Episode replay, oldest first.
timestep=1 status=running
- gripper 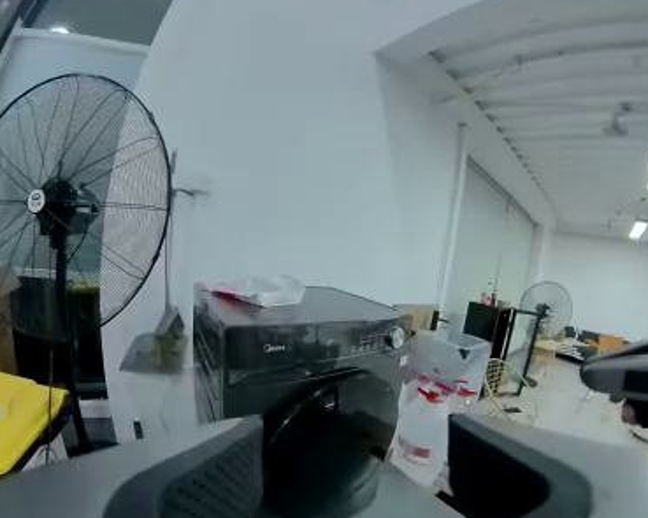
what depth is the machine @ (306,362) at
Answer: 0.60 m
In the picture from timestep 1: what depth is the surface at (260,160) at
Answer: 1.28 m
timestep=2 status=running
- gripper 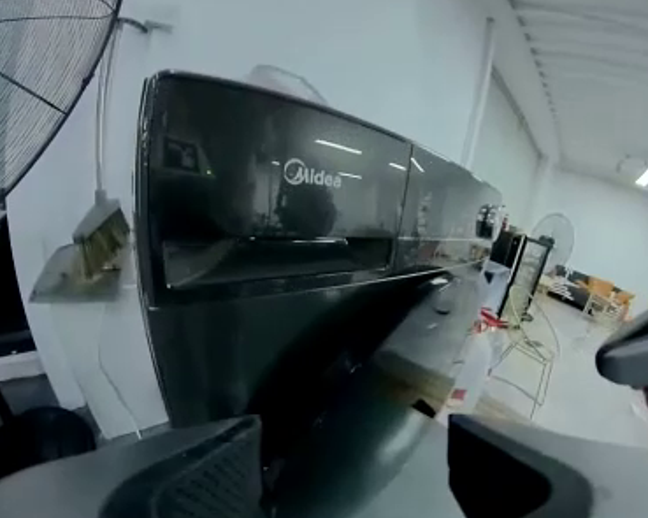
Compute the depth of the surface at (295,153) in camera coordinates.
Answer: 0.17 m
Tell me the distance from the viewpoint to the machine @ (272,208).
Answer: 0.18 m
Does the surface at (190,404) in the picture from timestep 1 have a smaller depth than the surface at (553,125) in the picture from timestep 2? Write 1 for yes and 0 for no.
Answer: 1
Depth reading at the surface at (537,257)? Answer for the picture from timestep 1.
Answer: 4.36 m
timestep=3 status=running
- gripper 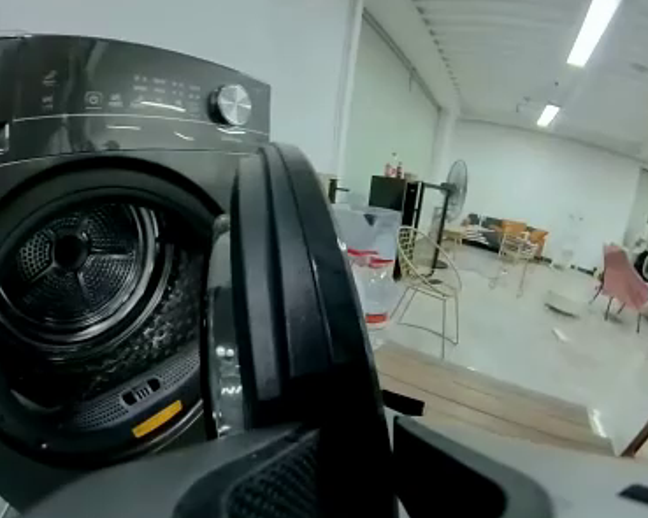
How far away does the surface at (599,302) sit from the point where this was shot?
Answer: 2.70 m
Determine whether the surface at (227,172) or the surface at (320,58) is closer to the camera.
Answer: the surface at (227,172)
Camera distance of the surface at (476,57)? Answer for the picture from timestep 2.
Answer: 1.57 m
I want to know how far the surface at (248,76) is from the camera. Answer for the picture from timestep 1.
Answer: 1.18 m
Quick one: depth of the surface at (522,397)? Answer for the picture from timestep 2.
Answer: 1.44 m
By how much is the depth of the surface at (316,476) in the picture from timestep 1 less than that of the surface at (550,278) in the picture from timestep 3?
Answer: 2.95 m
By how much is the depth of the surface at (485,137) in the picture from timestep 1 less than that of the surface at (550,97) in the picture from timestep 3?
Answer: 0.57 m
